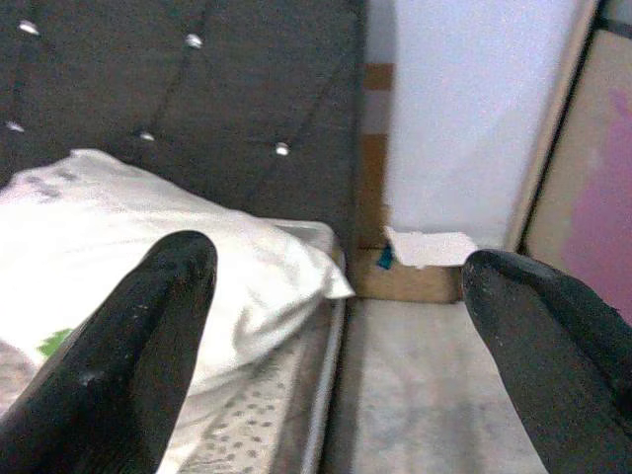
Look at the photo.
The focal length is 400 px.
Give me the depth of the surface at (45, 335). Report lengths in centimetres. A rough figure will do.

Close to 46 cm.

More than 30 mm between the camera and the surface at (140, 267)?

yep

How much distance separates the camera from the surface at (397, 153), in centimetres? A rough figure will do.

It's roughly 113 cm from the lens.

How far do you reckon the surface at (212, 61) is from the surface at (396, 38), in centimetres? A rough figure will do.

I get 51 cm.

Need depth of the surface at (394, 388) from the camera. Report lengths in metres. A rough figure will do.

About 0.90 m from the camera.

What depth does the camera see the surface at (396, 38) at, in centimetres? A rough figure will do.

Roughly 97 cm.

